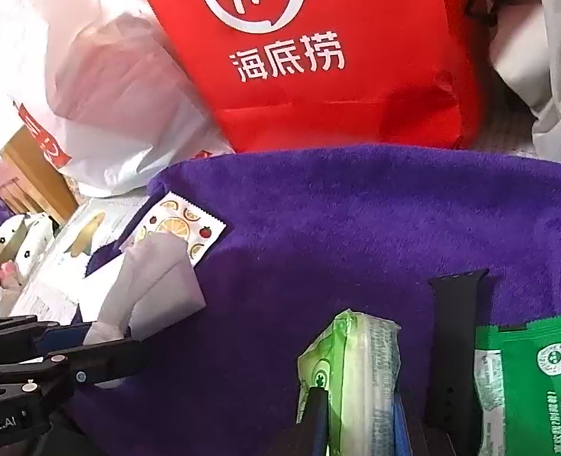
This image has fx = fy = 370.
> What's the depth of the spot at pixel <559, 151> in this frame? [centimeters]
About 16.7cm
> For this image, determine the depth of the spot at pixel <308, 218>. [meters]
About 0.242m
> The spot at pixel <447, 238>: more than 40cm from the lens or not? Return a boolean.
False
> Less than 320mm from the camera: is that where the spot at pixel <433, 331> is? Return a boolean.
True
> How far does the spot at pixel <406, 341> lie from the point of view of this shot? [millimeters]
About 156mm
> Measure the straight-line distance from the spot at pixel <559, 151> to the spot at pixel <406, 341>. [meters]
About 0.147m
